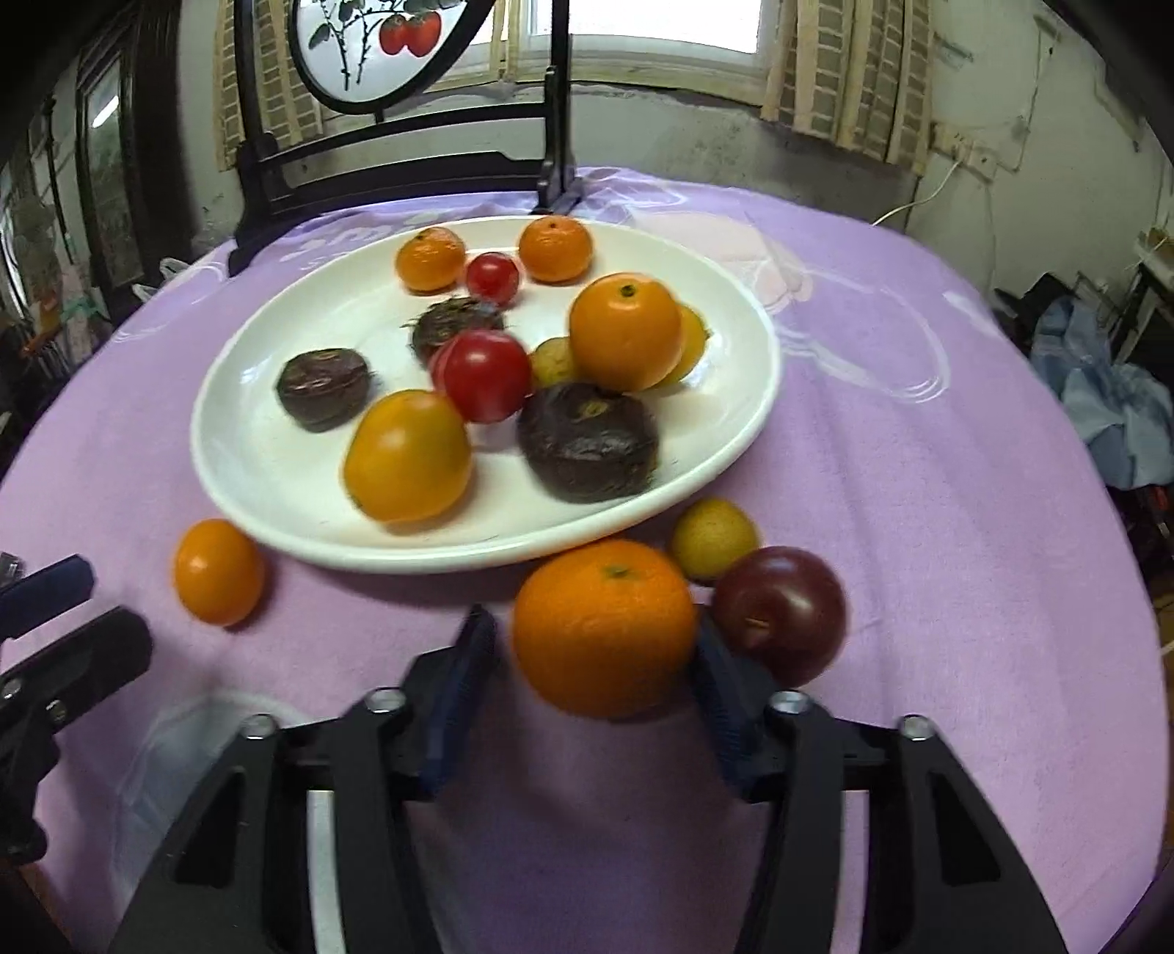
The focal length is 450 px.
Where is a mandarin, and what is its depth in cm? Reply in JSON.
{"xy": [604, 628], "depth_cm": 9.3}
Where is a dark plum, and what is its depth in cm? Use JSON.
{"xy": [780, 613], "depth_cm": 9.7}
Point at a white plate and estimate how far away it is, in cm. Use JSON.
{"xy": [243, 456], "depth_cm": 13.8}
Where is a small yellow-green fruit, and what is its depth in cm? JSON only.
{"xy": [714, 538], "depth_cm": 12.3}
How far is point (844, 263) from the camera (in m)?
0.29
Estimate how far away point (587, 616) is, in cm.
9.5
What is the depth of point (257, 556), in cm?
11.6
